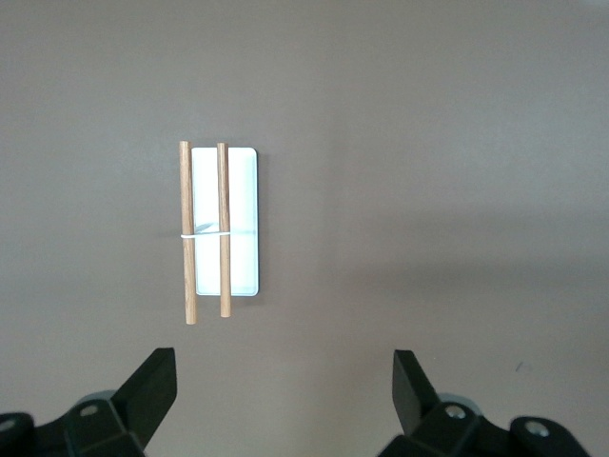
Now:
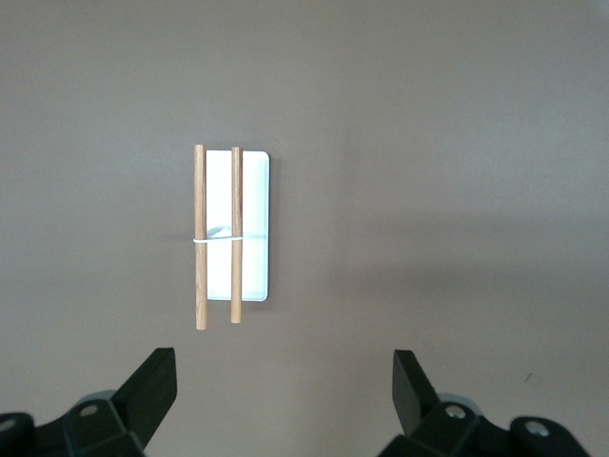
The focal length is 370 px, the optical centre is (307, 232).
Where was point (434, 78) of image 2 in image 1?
[418, 71]
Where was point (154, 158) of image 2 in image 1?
[143, 156]
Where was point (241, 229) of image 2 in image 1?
[228, 224]
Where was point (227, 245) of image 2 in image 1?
[216, 240]
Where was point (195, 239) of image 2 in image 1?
[182, 234]
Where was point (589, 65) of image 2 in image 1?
[572, 55]
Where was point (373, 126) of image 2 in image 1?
[359, 120]
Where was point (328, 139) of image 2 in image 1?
[315, 134]
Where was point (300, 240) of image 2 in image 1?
[289, 235]
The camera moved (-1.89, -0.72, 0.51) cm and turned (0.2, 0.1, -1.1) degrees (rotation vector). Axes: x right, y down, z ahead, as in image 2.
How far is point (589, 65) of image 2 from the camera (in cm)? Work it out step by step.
In image 1: (572, 55)
Lens distortion: small
With the camera's turn undone = (572, 55) rotated by (-0.2, -0.1, 1.1) degrees = (574, 62)
Shift in x = 574 - 589 = -15 px
Pixels from centre = 574 - 307 = 267 px
Depth = (focal length × move right - pixels from centre × move ahead) / shift = (370 × (-1.89) - 267 × 0.51) / (-15) = (-699.3 - 136.17) / (-15) = -835.47 / (-15) = 55.7 cm
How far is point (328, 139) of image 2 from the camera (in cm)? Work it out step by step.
In image 1: (315, 134)
Lens distortion: small
With the camera's turn undone = (315, 134) rotated by (-0.2, -0.1, 1.1) degrees = (316, 136)
Shift in x = 316 - 328 = -12 px
Pixels from centre = 316 - 307 = 9 px
Depth = (focal length × move right - pixels from centre × move ahead) / shift = (370 × (-1.89) - 9 × 0.51) / (-12) = (-699.3 - 4.59) / (-12) = -703.89 / (-12) = 58.7 cm
